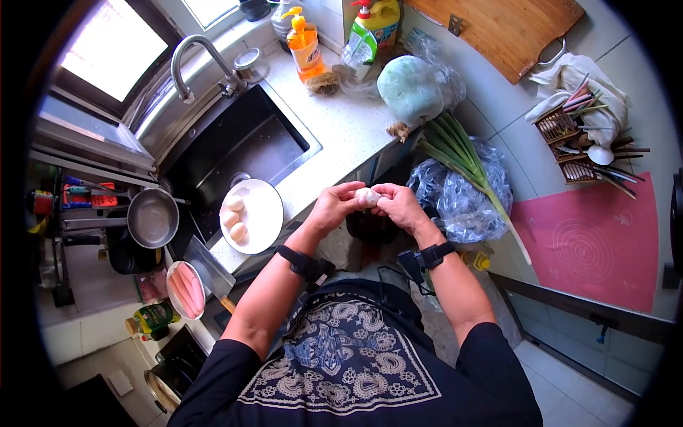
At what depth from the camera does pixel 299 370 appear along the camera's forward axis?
0.215 m

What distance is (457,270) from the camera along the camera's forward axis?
34.3 centimetres

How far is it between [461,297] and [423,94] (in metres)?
0.456

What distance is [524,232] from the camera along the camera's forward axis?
698mm

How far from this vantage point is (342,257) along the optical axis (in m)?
1.319

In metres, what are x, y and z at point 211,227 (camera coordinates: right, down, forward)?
(-0.609, 0.018, 0.789)

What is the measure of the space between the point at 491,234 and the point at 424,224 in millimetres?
375

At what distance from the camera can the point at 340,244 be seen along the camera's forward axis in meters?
1.325

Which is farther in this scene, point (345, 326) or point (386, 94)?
point (386, 94)

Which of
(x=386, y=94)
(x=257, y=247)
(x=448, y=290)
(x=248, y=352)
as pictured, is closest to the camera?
(x=248, y=352)

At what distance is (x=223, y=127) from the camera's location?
65.0cm

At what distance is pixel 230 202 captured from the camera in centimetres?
53.6

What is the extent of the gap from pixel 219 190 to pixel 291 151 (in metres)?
0.361

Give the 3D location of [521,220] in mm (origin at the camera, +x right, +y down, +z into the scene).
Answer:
(673, -11, 682)

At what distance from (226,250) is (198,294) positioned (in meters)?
0.181

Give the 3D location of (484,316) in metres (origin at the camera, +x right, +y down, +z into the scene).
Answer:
(0.222, 0.157, 0.295)

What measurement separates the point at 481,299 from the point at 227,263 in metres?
0.644

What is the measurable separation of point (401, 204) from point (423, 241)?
81mm

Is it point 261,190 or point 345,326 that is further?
point 261,190

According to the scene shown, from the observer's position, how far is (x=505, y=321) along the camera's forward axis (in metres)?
1.231

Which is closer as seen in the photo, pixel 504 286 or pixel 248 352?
pixel 248 352

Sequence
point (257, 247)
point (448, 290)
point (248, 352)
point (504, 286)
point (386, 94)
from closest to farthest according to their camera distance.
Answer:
1. point (248, 352)
2. point (448, 290)
3. point (386, 94)
4. point (257, 247)
5. point (504, 286)

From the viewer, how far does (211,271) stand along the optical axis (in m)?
0.565
